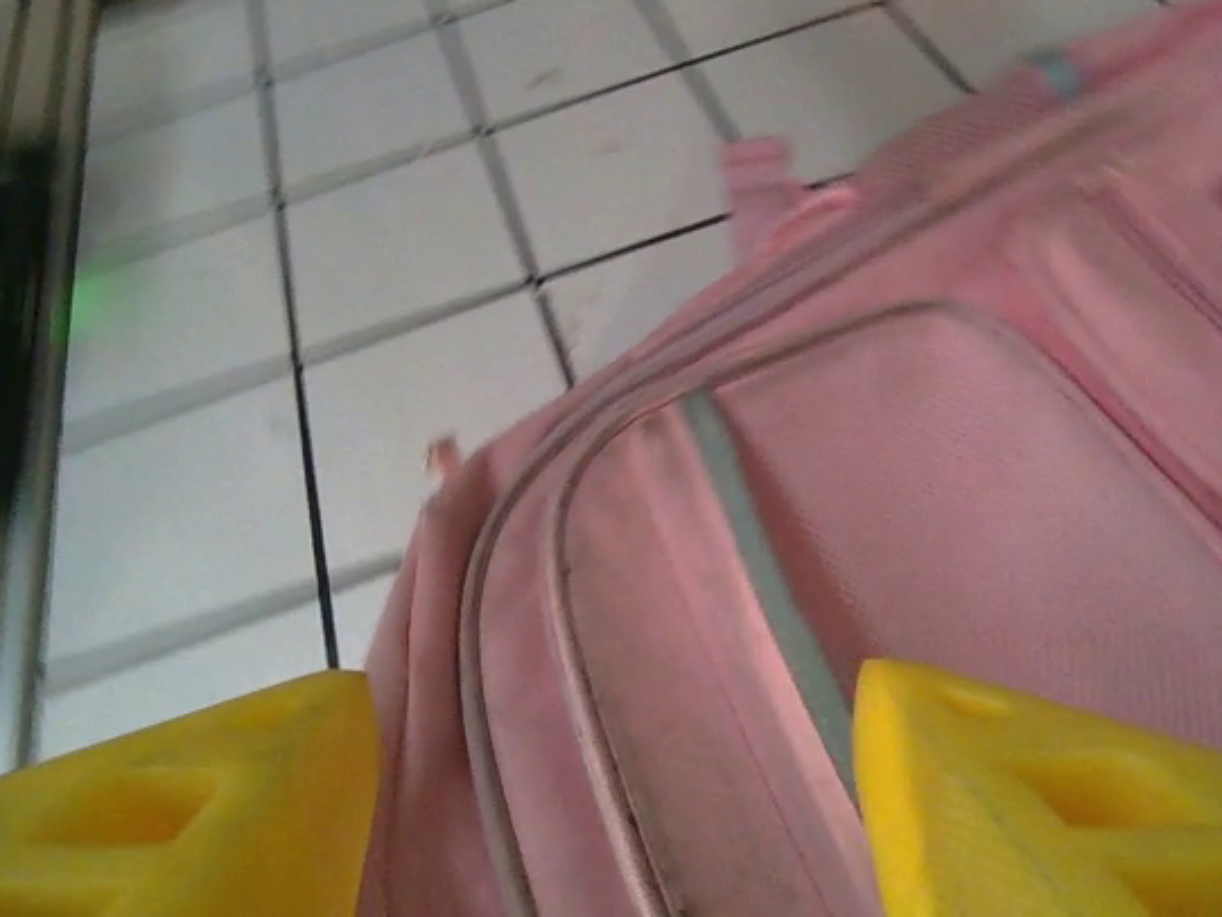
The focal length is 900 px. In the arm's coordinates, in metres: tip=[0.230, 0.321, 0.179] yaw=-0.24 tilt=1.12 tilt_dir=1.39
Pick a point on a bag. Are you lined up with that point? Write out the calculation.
Bag: at (985, 425)
Spot straight below the gripper: (682, 880)
Offset right in the image ≈ 0.083 m
Offset up in the image ≈ 0.098 m
Image right, in the arm's axes = (cos(yaw), sin(yaw)) = (cos(-0.24), sin(-0.24)) = (0.971, -0.238)
Image up, in the arm's axes = (-sin(yaw), cos(yaw)) = (0.238, 0.971)
Move = offset right × image right + offset up × image up = 0.083 × (0.971, -0.238) + 0.098 × (0.238, 0.971) = (0.104, 0.075) m
Target = tip + move = (0.230, 0.321) + (0.104, 0.075) = (0.334, 0.396) m
Distance to move = √(0.104² + 0.075²) = 0.128 m
Lined up (within 0.02 m)? 0.128 ≥ 0.02, so no
